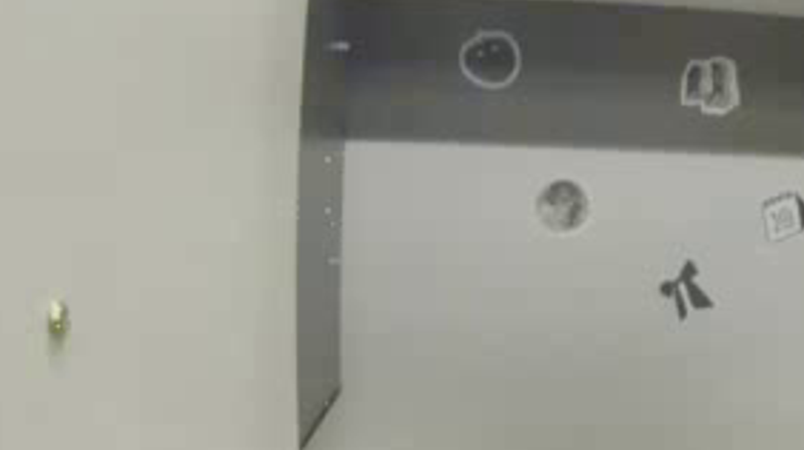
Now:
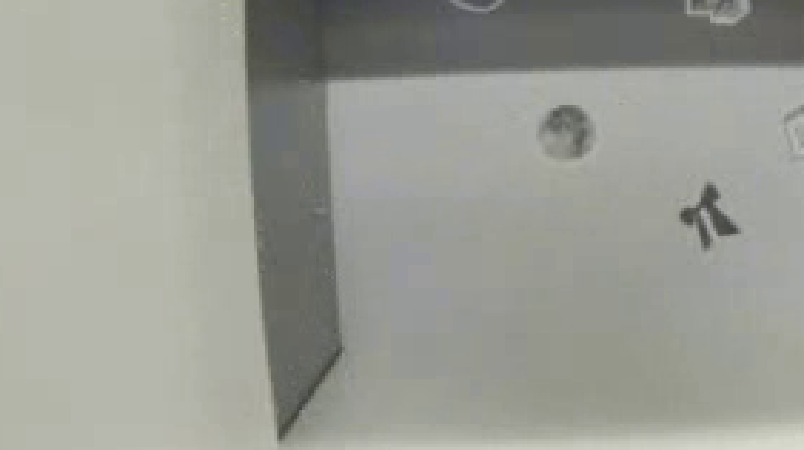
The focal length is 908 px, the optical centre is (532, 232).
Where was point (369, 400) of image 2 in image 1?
[369, 436]
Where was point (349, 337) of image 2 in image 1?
[348, 378]
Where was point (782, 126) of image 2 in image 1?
[760, 211]
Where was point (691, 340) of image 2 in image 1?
[660, 399]
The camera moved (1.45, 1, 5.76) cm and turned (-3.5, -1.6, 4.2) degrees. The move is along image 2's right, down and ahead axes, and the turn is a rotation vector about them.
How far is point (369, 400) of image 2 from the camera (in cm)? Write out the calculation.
Same point in image 1: (369, 436)
Lens distortion: too large to triangulate
Depth ≈ 48.7 cm
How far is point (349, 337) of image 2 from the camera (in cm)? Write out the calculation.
Same point in image 1: (348, 378)
Lens distortion: too large to triangulate
Depth ≈ 62.7 cm
